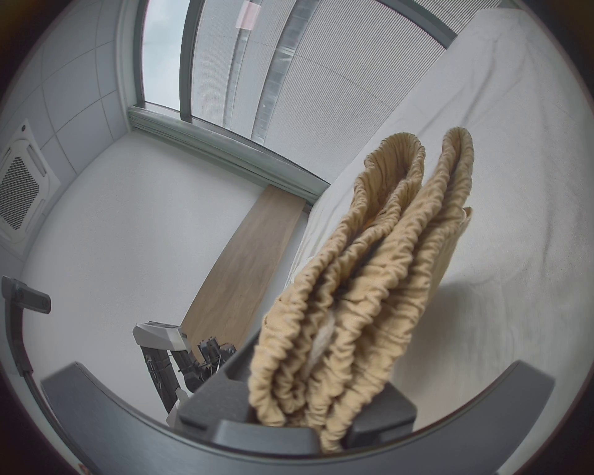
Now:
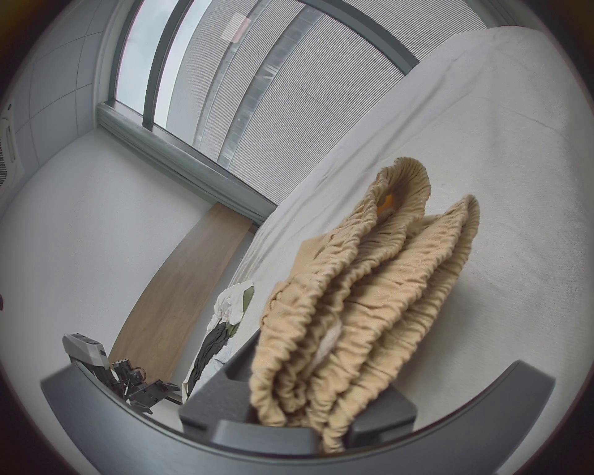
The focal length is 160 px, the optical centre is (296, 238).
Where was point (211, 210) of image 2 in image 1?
[265, 192]
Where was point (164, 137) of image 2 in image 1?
[207, 127]
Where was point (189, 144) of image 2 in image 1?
[232, 131]
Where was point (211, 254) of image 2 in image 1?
[271, 234]
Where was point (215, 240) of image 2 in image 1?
[273, 220]
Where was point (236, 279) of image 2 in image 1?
[299, 255]
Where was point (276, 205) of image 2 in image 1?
[328, 183]
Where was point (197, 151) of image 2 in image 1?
[242, 137]
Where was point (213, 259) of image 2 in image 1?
[273, 239]
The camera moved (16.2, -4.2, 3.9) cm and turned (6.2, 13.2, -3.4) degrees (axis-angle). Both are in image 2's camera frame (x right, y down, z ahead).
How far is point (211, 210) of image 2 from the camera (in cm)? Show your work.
Same point in image 1: (265, 192)
Lens distortion: too large to triangulate
Estimated depth ≈ 125.8 cm
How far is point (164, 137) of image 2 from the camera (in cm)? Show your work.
Same point in image 1: (207, 127)
Lens distortion: too large to triangulate
Estimated depth ≈ 100.2 cm
